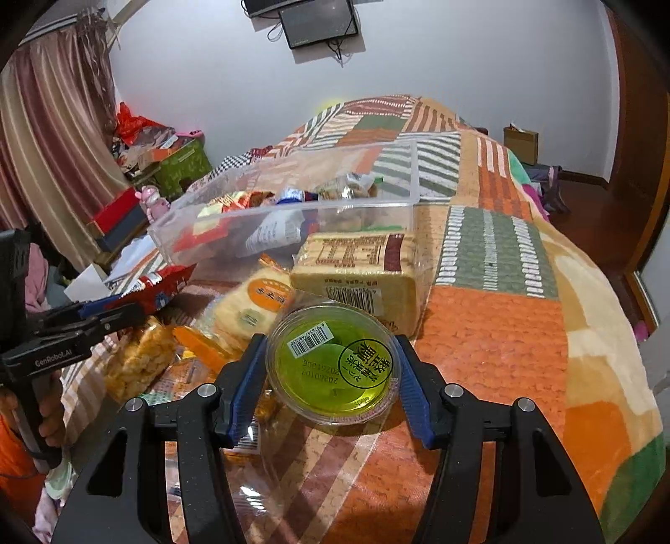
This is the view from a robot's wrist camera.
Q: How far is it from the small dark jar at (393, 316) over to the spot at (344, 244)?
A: This photo doesn't show any small dark jar.
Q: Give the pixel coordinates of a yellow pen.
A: I can't answer that: there isn't a yellow pen in the photo.
Q: Point to the green cup.
A: (333, 364)
